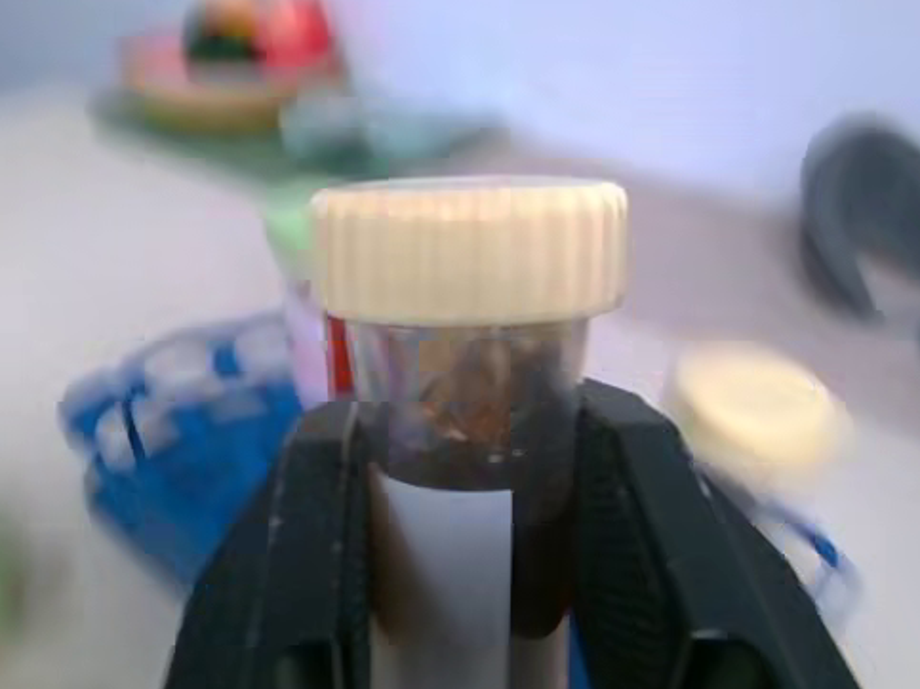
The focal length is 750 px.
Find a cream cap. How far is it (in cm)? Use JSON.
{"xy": [446, 252], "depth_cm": 6.8}
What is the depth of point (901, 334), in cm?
39.5
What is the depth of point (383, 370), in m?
0.076
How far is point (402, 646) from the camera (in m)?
0.080
